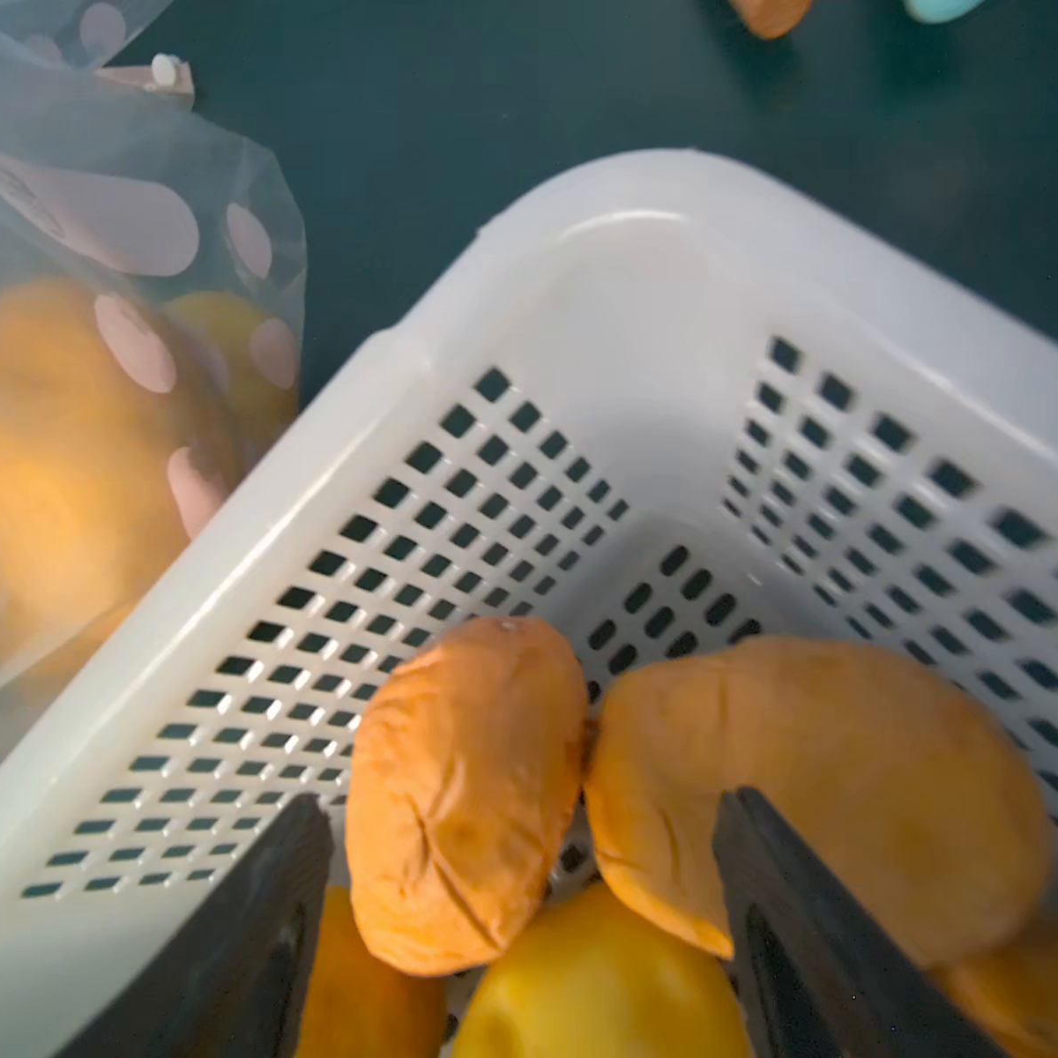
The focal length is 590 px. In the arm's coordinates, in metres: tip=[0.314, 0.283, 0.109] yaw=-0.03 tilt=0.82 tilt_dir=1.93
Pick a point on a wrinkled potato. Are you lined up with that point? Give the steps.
Wrinkled potato: pixel (461, 797)
Spot straight below the gripper: (587, 795)
Error right in the image ≈ -0.021 m
Error up in the image ≈ 0.001 m
Image right, in the arm's axes = (cos(yaw), sin(yaw)) = (cos(-0.03), sin(-0.03)) = (1.000, -0.030)
Image up, in the arm's axes = (-sin(yaw), cos(yaw)) = (0.030, 1.000)
Move = error right · image right + error up · image up = -0.021 · (1.000, -0.030) + 0.001 · (0.030, 1.000) = (-0.021, 0.002) m
Goal = tip + move = (0.314, 0.283) + (-0.021, 0.002) = (0.293, 0.285) m
Distance to move = √((-0.021)² + 0.002²) = 0.021 m
Lined up (within 0.02 m)? 0.021 ≥ 0.02, so no
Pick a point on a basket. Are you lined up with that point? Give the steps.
Basket: pixel (625, 264)
Spot straight below the gripper: (587, 795)
Error right in the image ≈ 0.022 m
Error up in the image ≈ 0.096 m
Image right, in the arm's axes = (cos(yaw), sin(yaw)) = (cos(-0.03), sin(-0.03)) = (1.000, -0.030)
Image up, in the arm's axes = (-sin(yaw), cos(yaw)) = (0.030, 1.000)
Move = error right · image right + error up · image up = 0.022 · (1.000, -0.030) + 0.096 · (0.030, 1.000) = (0.025, 0.095) m
Goal = tip + move = (0.314, 0.283) + (0.025, 0.095) = (0.339, 0.378) m
Distance to move = √(0.025² + 0.095²) = 0.098 m
Lined up (within 0.02 m)? 0.098 ≥ 0.02, so no
